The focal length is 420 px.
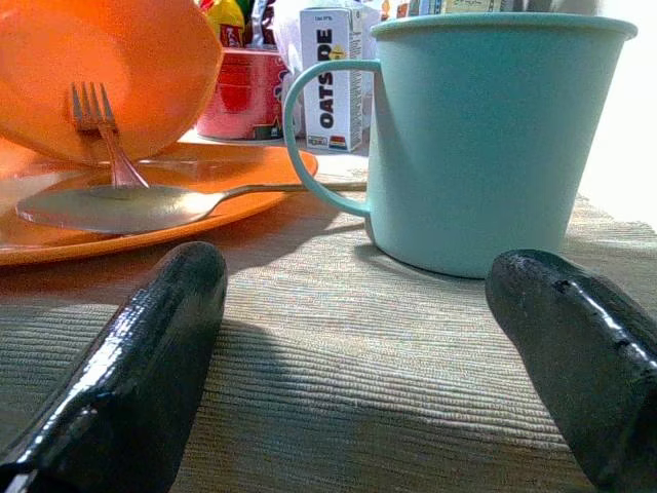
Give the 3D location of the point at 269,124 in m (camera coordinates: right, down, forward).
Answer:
(-0.063, -0.126, 0.452)

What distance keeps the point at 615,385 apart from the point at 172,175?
26.3 centimetres

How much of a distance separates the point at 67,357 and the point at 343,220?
12.9 cm

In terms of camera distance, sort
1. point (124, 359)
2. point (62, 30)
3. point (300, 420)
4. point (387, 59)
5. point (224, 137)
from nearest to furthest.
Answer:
point (124, 359) < point (300, 420) < point (387, 59) < point (62, 30) < point (224, 137)

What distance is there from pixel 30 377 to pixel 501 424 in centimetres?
10.4

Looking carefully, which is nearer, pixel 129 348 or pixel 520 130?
pixel 129 348

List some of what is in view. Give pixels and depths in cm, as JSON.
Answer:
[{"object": "mug", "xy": [484, 133], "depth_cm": 12.9}]

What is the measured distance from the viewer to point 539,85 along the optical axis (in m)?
0.122

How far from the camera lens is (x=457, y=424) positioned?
81 mm

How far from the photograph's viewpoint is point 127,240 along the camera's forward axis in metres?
0.133

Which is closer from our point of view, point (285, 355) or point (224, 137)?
point (285, 355)

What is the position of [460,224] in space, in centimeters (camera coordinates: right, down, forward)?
(4.6, -0.5, 14.2)

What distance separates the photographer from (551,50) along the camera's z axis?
118 mm

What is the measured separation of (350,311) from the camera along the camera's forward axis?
12.0 cm

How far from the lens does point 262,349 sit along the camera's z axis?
0.319 feet

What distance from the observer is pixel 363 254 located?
164 mm

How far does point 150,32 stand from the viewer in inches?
10.86
